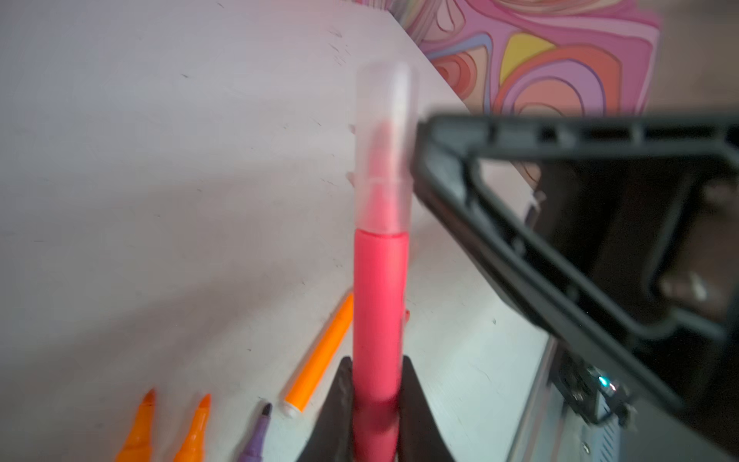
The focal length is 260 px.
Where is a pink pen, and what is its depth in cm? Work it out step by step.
Location: (378, 353)
Opposite edges: (354, 261), (406, 263)
Apparent size = sqrt((406 - 354)^2 + (263 - 261)^2) = 52 px
True size ≈ 1.3 cm
Depth = focal length * true size / apparent size = 260 * 1.3 / 52 = 6.5 cm
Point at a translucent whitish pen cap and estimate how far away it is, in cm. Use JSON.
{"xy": [378, 206], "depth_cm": 6.2}
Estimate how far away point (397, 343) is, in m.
0.068
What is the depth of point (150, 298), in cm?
17.5
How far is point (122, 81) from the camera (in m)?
0.240
